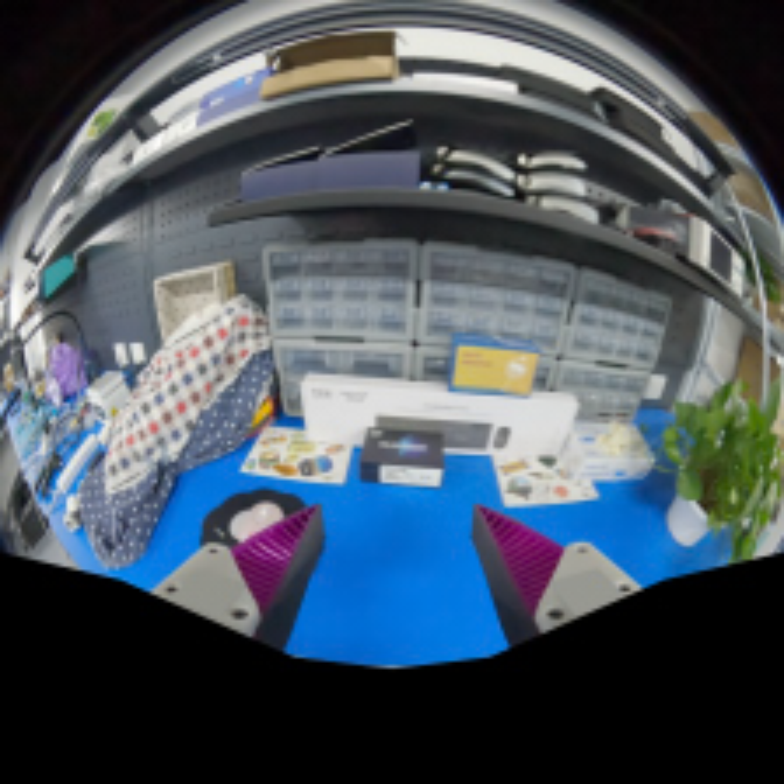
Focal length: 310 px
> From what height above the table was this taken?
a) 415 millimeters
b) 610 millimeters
a) 415 millimeters
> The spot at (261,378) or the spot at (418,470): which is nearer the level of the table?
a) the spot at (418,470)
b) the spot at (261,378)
a) the spot at (418,470)
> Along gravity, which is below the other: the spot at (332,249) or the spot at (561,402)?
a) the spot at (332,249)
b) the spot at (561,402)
b) the spot at (561,402)
